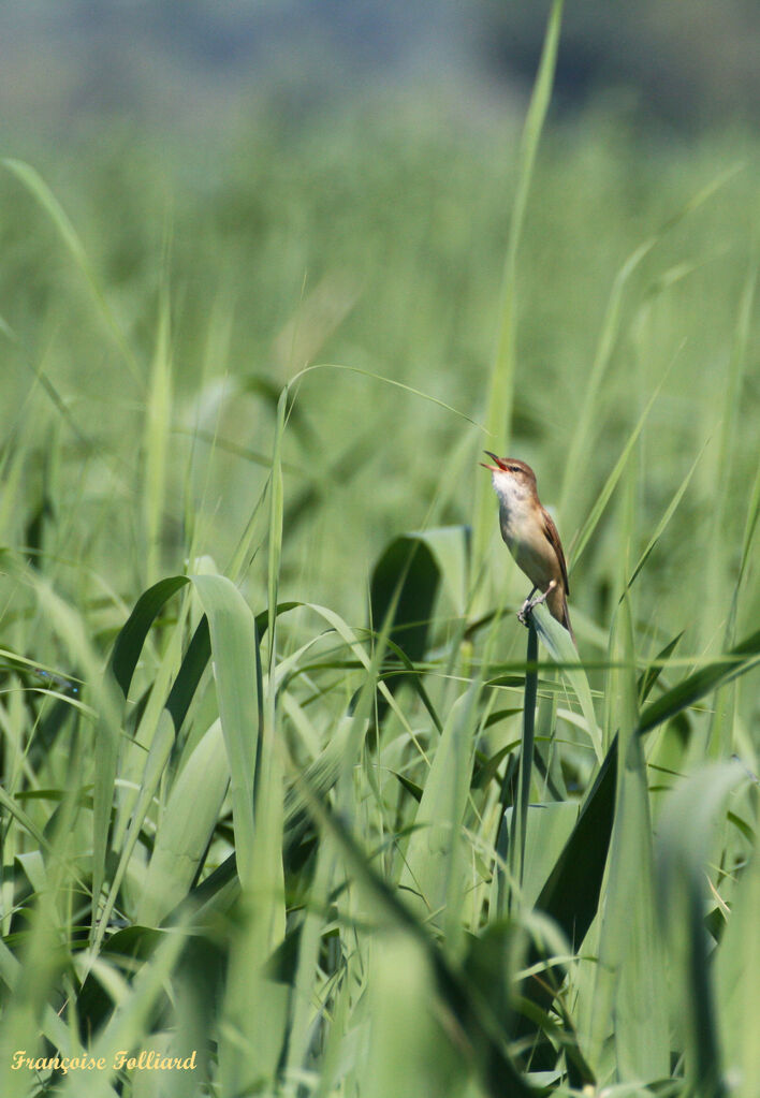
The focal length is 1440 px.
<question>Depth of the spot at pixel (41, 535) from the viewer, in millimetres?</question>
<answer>approximately 1644 mm</answer>
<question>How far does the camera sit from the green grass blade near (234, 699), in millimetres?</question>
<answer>approximately 1081 mm</answer>
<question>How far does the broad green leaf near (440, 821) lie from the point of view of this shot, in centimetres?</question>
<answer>approximately 110.5 cm</answer>
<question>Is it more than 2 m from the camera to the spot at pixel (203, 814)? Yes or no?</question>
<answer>no</answer>
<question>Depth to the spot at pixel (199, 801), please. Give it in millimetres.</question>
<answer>approximately 1145 mm</answer>
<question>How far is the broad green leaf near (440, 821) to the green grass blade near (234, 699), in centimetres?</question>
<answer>approximately 18.5 cm</answer>
